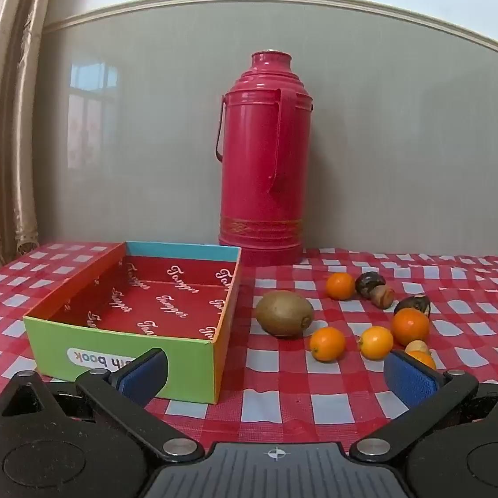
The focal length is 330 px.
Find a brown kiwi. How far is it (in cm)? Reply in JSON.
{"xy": [282, 313], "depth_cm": 33.1}
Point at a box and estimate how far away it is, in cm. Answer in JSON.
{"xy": [170, 297], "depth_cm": 40.9}
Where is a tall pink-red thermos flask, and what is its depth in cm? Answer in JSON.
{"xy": [268, 106], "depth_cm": 45.6}
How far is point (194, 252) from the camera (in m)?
0.44
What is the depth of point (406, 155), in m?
0.64
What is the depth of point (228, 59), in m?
0.57
